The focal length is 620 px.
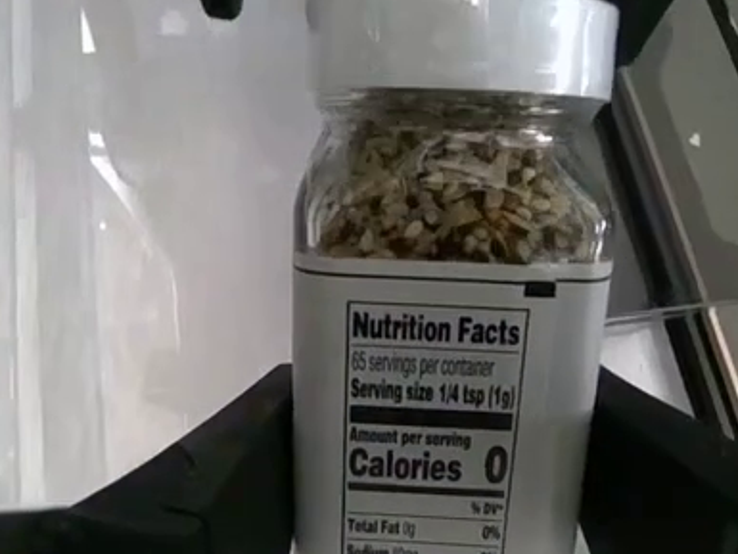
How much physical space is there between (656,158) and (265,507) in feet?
1.244

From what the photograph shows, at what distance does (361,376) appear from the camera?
0.081 m

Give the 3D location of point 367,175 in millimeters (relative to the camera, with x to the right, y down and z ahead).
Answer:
(0, -13, 80)

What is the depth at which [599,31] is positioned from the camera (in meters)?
0.078

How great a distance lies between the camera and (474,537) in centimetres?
8.4

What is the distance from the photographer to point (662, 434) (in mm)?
74

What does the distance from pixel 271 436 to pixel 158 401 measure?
25.4cm

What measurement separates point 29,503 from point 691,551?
0.978 feet

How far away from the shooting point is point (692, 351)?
37.8 centimetres

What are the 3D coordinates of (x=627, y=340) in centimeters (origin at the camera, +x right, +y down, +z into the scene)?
(16.2, 4.0, 38.4)

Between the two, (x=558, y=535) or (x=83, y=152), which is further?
(x=83, y=152)

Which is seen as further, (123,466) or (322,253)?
(123,466)

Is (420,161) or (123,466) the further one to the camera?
(123,466)

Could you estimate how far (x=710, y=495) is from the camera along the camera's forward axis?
0.202 feet

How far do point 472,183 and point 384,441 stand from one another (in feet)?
0.116

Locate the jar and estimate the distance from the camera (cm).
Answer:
[453, 300], 7.8 cm

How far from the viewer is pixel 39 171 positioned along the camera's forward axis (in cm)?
34.0

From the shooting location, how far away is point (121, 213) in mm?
343
